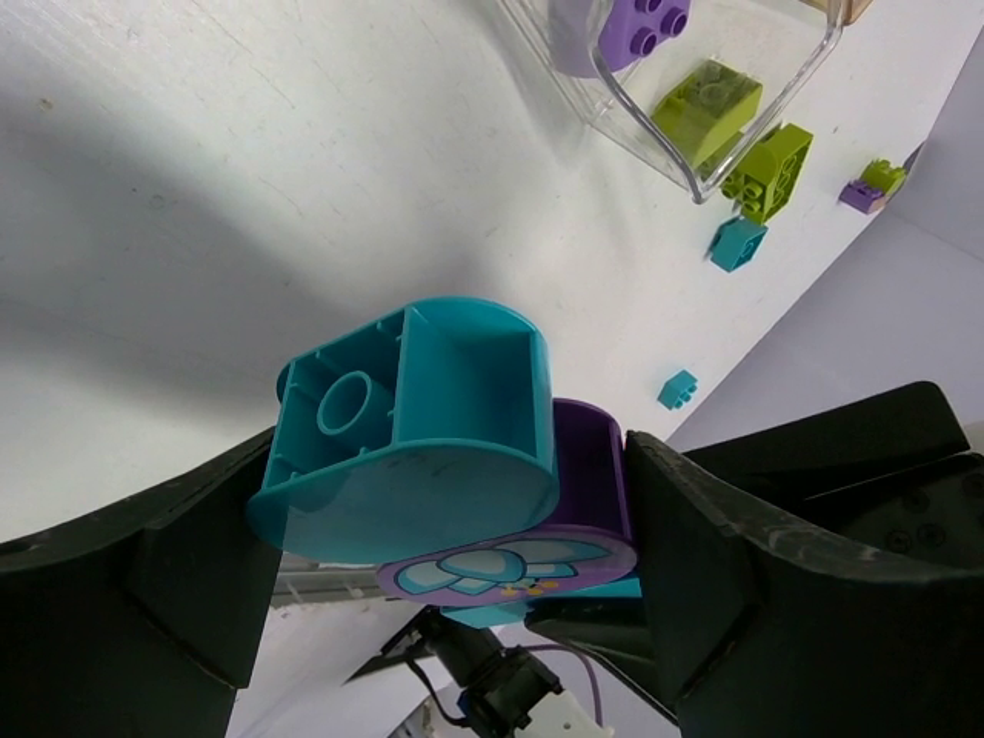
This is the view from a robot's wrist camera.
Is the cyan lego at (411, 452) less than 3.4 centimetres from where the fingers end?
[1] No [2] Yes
[1]
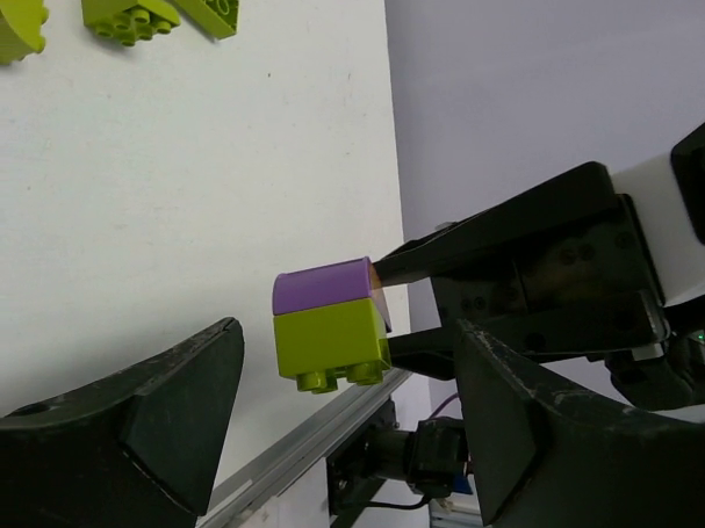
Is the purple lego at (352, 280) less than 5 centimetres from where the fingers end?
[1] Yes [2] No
[1]
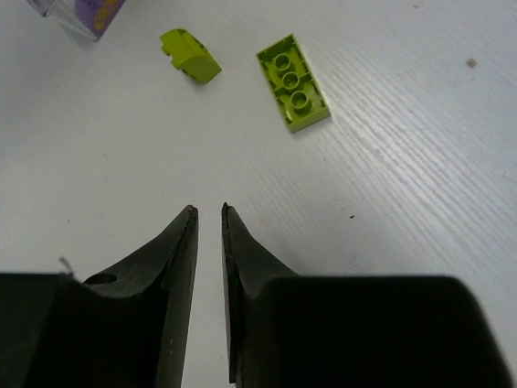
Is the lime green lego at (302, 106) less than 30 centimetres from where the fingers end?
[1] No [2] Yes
[2]
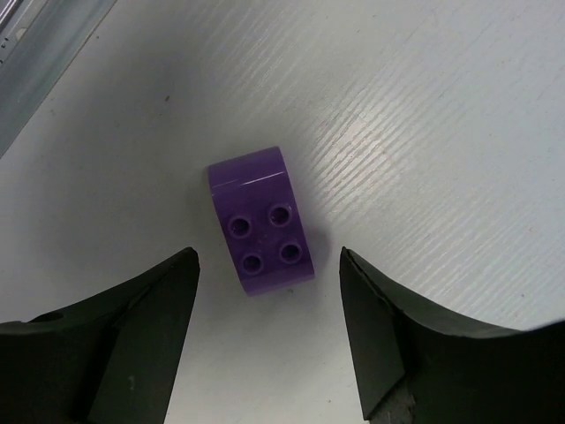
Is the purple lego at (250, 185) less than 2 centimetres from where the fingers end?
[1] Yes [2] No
[2]
